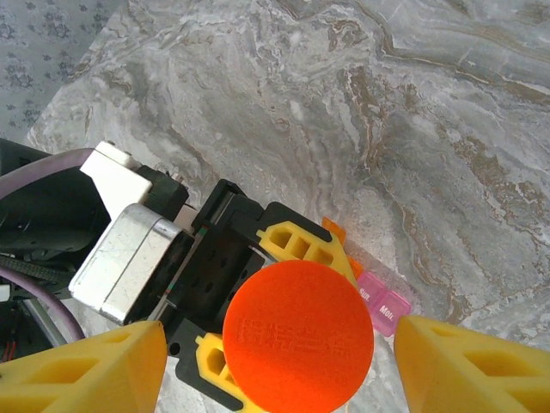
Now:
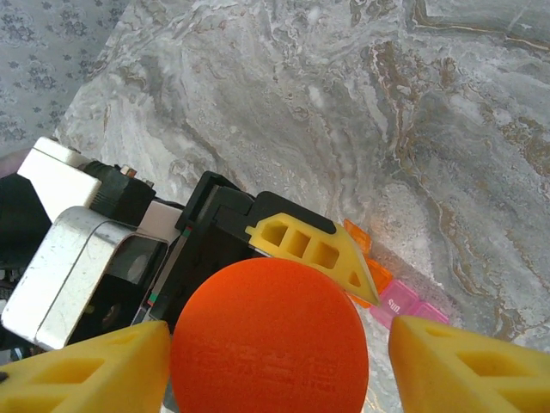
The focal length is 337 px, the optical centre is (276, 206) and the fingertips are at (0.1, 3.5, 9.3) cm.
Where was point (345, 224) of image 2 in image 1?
[323, 224]
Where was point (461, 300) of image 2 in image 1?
[421, 289]
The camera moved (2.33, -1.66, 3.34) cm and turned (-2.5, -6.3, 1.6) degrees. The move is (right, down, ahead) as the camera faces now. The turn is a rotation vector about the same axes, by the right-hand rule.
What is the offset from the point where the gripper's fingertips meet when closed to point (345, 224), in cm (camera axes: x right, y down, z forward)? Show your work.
Match in image 1: (323, 224)
Lens distortion: small
Without the rotation = (323, 224) rotated by (2.5, 6.3, -1.6) degrees = (362, 208)
Shift in x = 362 − 345 = 17 px
Pixels from centre = 362 − 276 = 86 px
Depth = (focal length × move right − pixels from centre × move ahead) / shift = (337 × 2.33 − 86 × 3.34) / 17 = (785.21 − 287.24) / 17 = 497.97 / 17 = 29.3 cm
Right of the camera = (x − centre x) × depth / focal length = (345 − 276) × 29.3 / 337 = 6.0 cm
Down from the camera = (y − centre y) × depth / focal length = (224 − 206) × 29.3 / 337 = 1.6 cm
Offset = (right, down, depth) − fingertips = (6.0, 1.6, 29.3) − (0.1, 3.5, 9.3) = (5.9, -1.9, 20.0) cm
If I closed now, would that point be between the fingertips? no
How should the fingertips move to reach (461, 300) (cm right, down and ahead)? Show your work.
Match in image 1: (421, 289)
Lens distortion: small
Without the rotation = (421, 289) rotated by (2.5, 6.3, -1.6) degrees = (468, 273)
Shift in y = 273 − 300 = -27 px
Pixels from centre = 273 − 206 = 67 px
Depth = (focal length × move down − pixels from centre × move ahead) / shift = (337 × (-1.66) − 67 × 3.34) / (-27) = (-559.42 − 223.78) / (-27) = -783.2 / (-27) = 29.0 cm
Right of the camera ≈ 16.2 cm
Down from the camera ≈ 8.2 cm
Offset = (right, down, depth) − fingertips = (16.2, 8.2, 29.0) − (0.1, 3.5, 9.3) = (16.1, 4.7, 19.7) cm
If I closed now, would that point be between the fingertips? no
